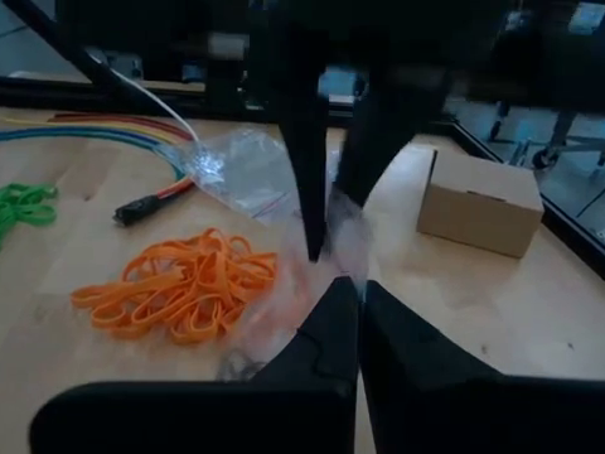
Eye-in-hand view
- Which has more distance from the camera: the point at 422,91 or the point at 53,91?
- The point at 53,91
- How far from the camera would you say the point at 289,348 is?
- 2.7 inches
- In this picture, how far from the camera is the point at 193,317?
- 10.4 inches
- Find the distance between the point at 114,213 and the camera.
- 14.7 inches
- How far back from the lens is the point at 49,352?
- 9.6 inches
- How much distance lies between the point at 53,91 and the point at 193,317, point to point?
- 19.3 inches
